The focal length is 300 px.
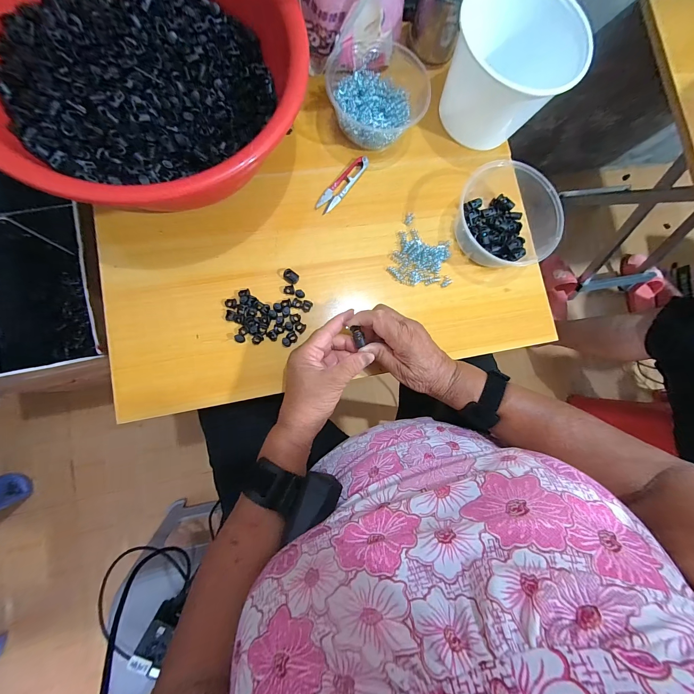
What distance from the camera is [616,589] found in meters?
0.150

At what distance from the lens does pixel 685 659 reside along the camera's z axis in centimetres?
13.0

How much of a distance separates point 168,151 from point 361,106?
0.257 metres

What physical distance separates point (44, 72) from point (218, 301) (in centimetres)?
28.9

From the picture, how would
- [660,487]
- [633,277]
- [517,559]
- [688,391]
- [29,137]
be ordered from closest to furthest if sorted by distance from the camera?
1. [517,559]
2. [660,487]
3. [29,137]
4. [688,391]
5. [633,277]

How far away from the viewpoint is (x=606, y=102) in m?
0.866

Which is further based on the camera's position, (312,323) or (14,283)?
(14,283)

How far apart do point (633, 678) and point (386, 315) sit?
28.1 cm

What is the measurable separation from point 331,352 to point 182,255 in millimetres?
233

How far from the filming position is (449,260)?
1.424 feet

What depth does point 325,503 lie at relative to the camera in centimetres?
27.0

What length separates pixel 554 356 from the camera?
1.016 m

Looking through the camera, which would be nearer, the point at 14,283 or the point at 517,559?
the point at 517,559

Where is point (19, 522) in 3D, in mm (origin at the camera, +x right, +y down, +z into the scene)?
(-809, 434, 733)

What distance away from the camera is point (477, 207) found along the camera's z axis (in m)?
0.435

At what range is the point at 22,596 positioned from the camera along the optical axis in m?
0.737

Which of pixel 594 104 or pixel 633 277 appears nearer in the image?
pixel 594 104

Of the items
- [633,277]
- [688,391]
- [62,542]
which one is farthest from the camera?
[633,277]

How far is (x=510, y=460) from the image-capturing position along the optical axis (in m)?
0.232

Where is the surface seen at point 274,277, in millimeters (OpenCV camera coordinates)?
(-97, -93, 396)

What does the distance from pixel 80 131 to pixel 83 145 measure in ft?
0.053

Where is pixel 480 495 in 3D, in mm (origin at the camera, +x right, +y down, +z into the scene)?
(96, 106, 212)

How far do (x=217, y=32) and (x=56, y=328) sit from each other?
77.7 centimetres
